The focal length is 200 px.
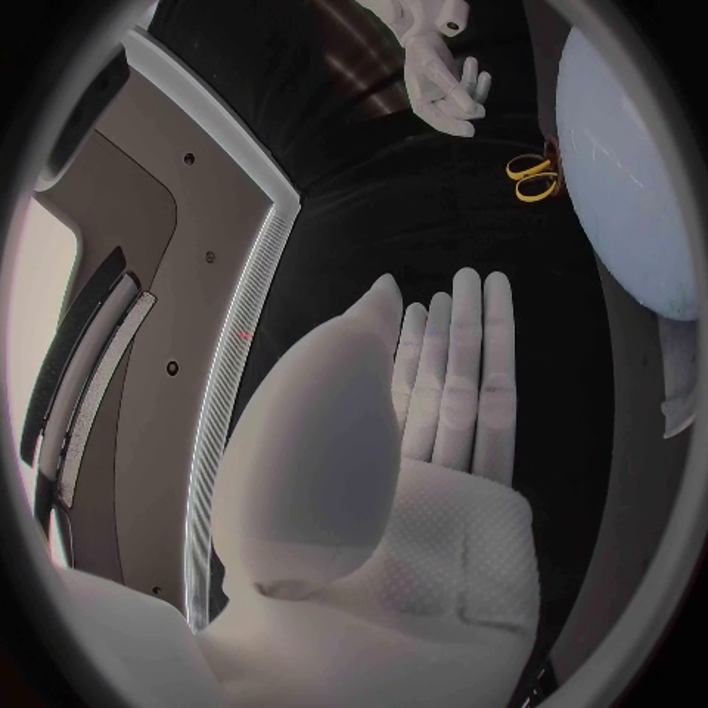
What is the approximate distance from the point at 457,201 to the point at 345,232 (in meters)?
0.624

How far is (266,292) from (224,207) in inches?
22.89

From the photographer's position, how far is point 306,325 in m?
1.049

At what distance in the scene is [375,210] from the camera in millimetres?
998

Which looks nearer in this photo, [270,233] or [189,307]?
[189,307]

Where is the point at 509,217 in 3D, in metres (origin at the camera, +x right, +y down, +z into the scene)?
(0.619, -0.446, 0.596)

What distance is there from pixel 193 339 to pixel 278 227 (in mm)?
910

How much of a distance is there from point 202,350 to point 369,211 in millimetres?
1224

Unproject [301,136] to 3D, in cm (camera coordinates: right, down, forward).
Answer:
(-36.8, -117.5, 100.8)

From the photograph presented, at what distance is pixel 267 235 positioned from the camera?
1.320 m

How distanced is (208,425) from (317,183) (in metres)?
1.641

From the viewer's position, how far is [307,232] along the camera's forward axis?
1323 millimetres

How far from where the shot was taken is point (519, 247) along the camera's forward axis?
0.558 meters

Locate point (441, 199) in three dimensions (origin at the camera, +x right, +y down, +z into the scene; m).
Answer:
(0.401, -0.586, 0.786)

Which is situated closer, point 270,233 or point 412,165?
point 412,165

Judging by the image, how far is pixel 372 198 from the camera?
1.040 m

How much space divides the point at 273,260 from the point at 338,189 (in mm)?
645

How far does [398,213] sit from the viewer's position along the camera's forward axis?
90.2 centimetres

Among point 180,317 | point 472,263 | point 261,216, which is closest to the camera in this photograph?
point 472,263

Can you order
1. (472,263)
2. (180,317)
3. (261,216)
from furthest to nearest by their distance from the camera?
(261,216), (180,317), (472,263)

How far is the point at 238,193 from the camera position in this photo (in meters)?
1.082

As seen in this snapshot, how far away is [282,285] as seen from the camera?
1.310m

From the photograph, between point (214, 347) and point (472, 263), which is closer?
point (472, 263)
